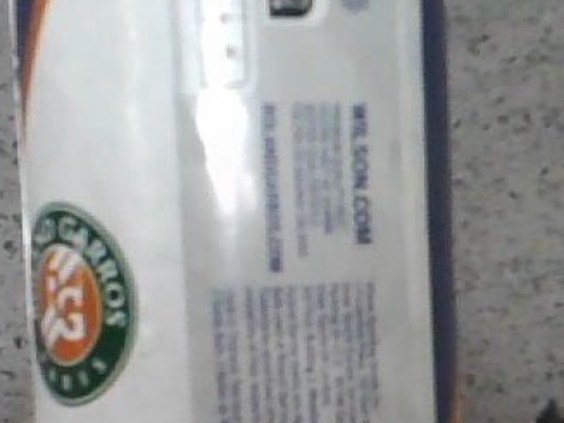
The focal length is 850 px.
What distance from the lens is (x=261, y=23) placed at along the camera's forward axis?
0.369 ft

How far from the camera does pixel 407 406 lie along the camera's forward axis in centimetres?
12.0

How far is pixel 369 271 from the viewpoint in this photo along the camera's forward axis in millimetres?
117

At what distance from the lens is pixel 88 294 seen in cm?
11.4

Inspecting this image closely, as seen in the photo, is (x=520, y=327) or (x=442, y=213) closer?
(x=442, y=213)

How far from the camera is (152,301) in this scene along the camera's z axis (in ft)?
0.363

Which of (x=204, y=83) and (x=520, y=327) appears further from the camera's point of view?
(x=520, y=327)

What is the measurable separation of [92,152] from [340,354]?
0.142ft

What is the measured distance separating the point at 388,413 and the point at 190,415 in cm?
2.8

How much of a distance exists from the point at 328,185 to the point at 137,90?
2.8 centimetres

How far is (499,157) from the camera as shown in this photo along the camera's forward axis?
208 millimetres

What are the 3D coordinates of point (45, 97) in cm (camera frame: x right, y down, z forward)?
(-3.3, -1.6, 11.7)

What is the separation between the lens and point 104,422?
11.3 centimetres

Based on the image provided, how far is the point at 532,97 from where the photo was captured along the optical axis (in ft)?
0.692

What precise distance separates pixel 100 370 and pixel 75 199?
24 mm

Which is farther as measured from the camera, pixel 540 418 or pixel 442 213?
pixel 540 418

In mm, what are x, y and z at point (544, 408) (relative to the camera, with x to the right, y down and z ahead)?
(63, 48, 209)

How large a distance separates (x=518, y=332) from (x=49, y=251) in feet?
0.423

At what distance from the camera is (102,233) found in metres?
0.113

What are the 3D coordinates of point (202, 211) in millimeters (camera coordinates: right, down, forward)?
(-10, 0, 110)
